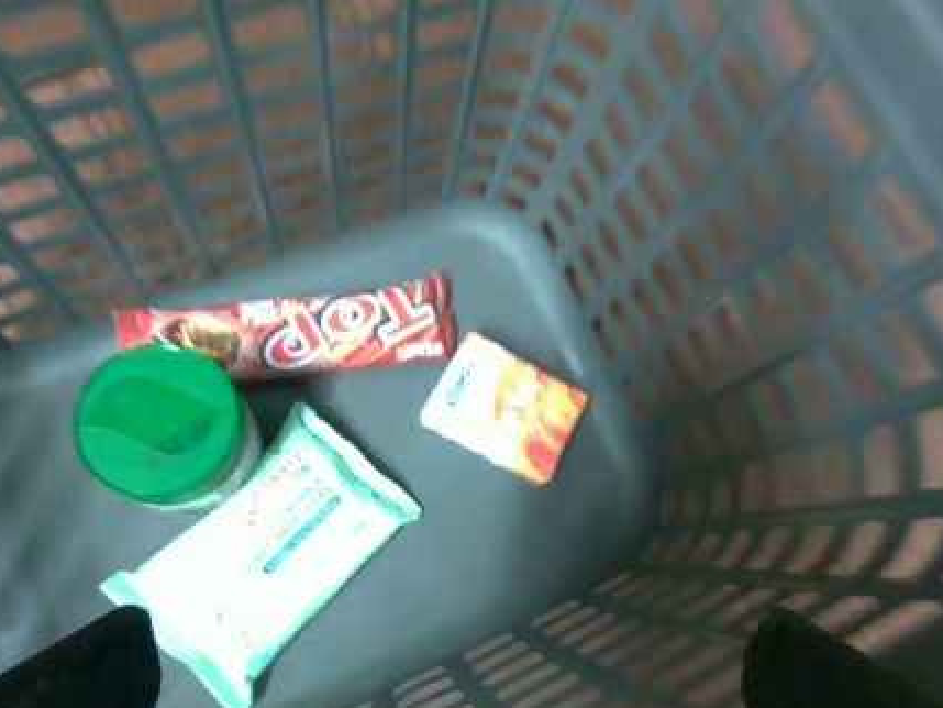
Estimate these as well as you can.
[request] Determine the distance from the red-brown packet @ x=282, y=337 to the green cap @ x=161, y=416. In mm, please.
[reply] I get 99mm.
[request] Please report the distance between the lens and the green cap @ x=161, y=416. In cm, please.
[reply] Around 29.4cm.
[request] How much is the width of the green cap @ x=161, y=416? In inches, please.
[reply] About 2.7in across.
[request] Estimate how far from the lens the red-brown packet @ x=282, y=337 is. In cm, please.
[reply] I'd say 38.0cm.
